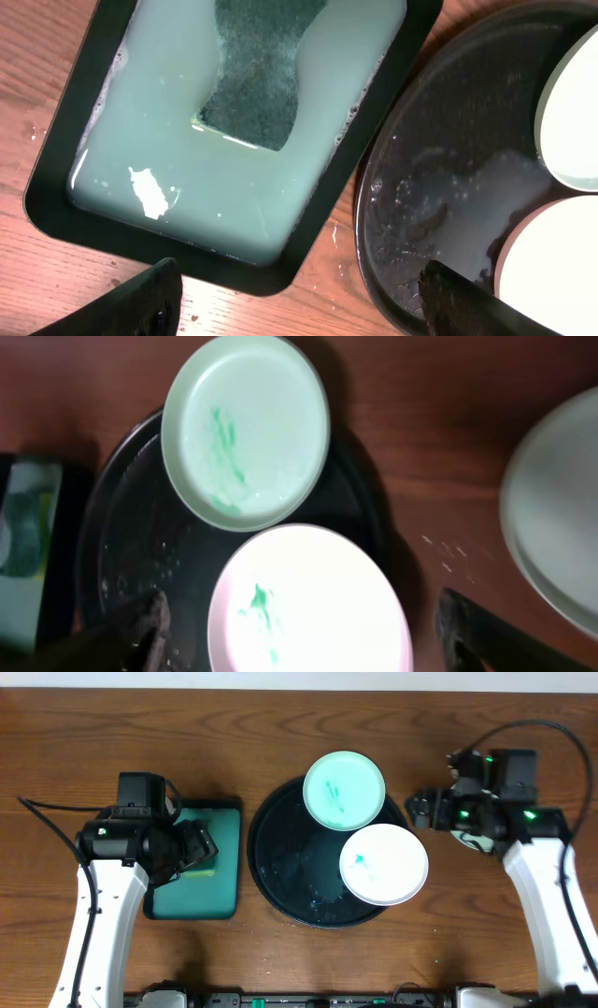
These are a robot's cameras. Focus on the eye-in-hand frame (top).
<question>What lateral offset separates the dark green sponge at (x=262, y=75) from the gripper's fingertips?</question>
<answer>2.8cm to the left</answer>
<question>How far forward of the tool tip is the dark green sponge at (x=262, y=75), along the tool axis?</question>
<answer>16.3cm</answer>
